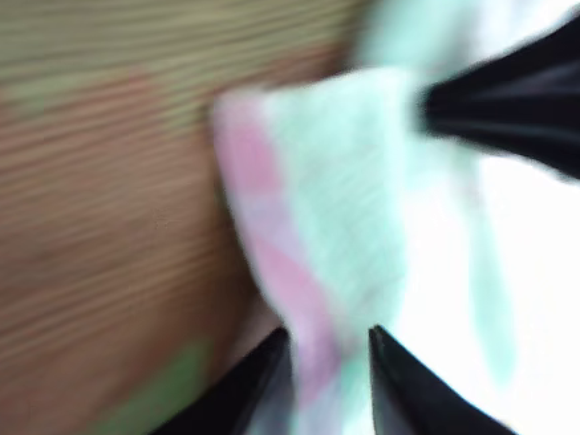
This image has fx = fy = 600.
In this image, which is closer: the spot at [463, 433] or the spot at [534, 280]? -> The spot at [463, 433]
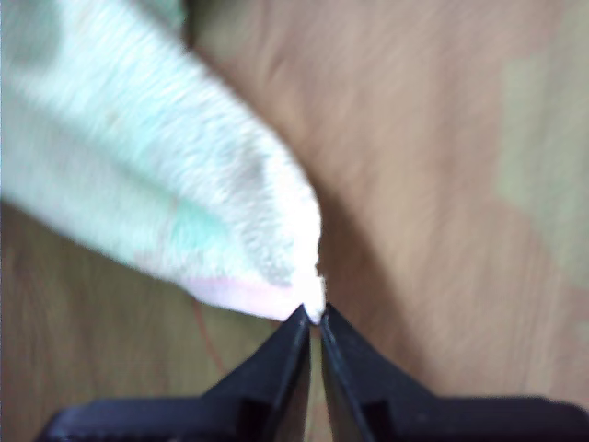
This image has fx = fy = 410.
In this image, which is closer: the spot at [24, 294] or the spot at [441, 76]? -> The spot at [441, 76]
